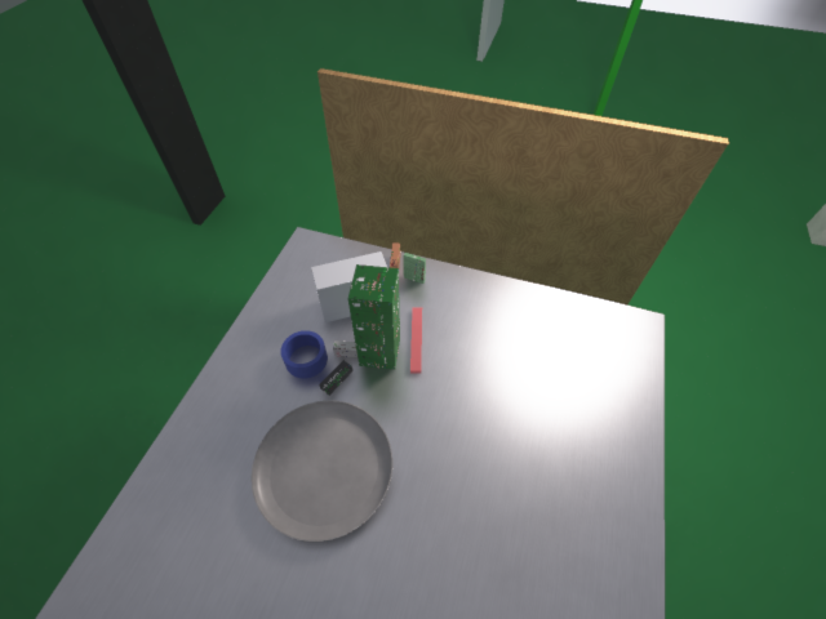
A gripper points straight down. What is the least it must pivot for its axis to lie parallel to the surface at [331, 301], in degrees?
0
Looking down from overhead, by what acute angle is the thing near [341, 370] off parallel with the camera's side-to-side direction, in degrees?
53
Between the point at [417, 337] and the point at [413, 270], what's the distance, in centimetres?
18.4
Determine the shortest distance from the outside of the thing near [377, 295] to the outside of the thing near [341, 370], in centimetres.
1.8
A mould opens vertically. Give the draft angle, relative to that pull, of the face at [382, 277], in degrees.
90
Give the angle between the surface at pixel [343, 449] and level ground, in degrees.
0
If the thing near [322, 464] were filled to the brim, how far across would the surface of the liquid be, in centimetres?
26.5
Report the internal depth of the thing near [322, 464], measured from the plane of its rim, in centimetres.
2.2
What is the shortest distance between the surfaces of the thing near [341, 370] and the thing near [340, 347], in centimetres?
2.0
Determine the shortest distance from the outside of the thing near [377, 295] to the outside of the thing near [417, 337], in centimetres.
2.6
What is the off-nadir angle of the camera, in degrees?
37
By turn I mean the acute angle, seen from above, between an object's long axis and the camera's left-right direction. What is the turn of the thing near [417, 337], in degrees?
88
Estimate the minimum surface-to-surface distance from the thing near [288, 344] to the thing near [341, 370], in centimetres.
2.9
